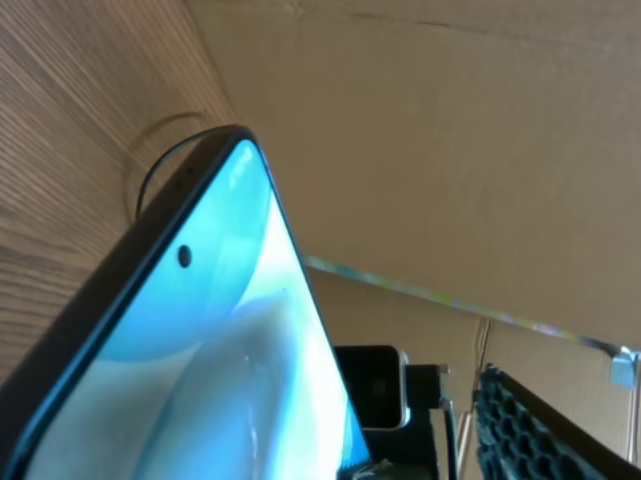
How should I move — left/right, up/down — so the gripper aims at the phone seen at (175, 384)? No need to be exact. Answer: left 20 millimeters, then up 27 millimeters
